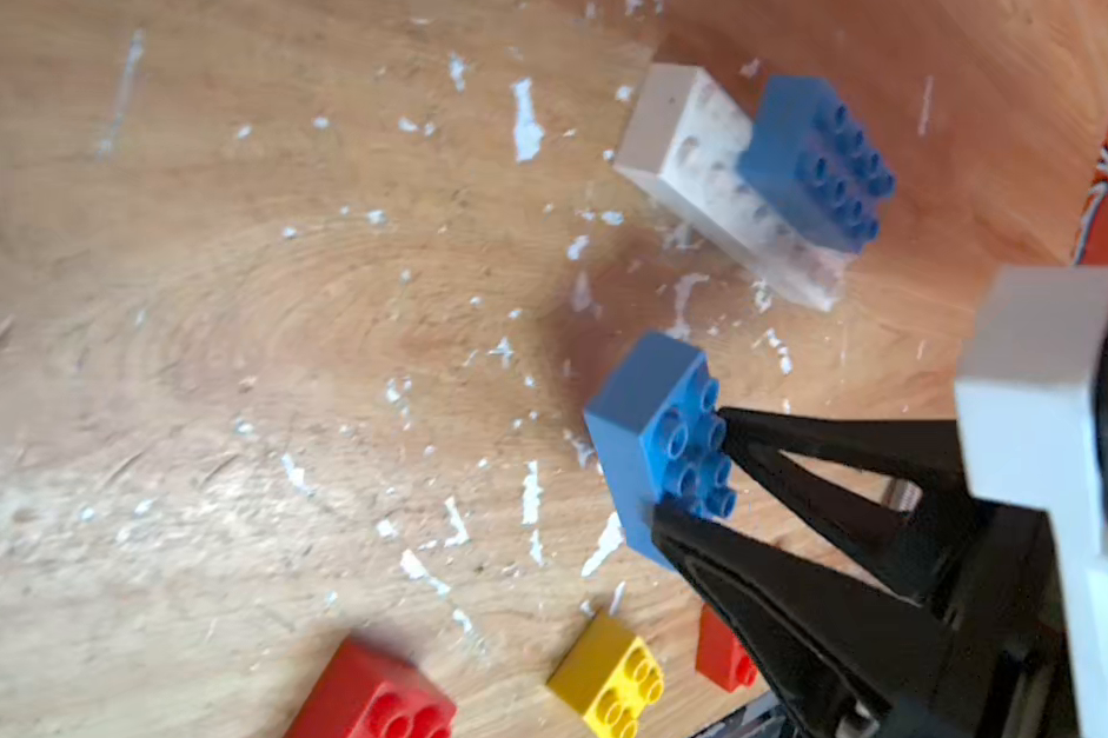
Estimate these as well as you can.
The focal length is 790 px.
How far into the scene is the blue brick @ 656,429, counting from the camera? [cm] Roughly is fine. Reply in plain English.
The blue brick @ 656,429 is at a depth of 21 cm.
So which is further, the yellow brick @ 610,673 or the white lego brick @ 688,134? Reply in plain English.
Between the yellow brick @ 610,673 and the white lego brick @ 688,134, the greater distance from the camera belongs to the yellow brick.
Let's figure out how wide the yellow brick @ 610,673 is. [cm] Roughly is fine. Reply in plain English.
The yellow brick @ 610,673 measures 3 cm across.
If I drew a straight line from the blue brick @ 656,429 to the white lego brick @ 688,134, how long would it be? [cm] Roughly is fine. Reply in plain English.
Measured point to point, the blue brick @ 656,429 and the white lego brick @ 688,134 are 8 cm apart.
